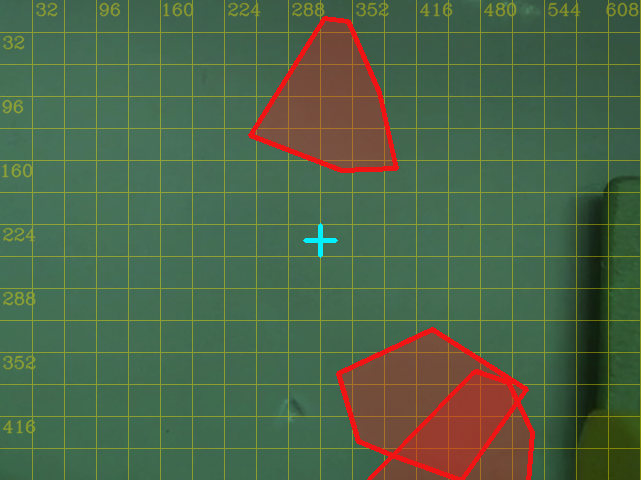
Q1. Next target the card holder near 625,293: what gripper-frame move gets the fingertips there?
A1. 69 mm right, 6 mm up and 32 mm forward.

